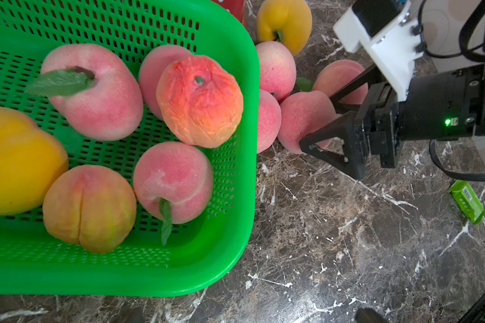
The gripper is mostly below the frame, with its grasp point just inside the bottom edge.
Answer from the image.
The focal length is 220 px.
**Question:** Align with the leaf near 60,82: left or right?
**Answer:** Left for the leaf near 60,82.

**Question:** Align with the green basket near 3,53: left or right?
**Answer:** Left for the green basket near 3,53.

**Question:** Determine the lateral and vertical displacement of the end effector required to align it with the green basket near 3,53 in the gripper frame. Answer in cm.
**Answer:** Move the gripper 27.1 cm left and 10.9 cm up.

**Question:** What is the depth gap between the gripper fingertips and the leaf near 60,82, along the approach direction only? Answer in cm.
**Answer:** Roughly 13.8 cm ahead of the tips.

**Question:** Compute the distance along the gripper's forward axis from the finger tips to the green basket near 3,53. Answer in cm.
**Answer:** Roughly 22.0 cm.

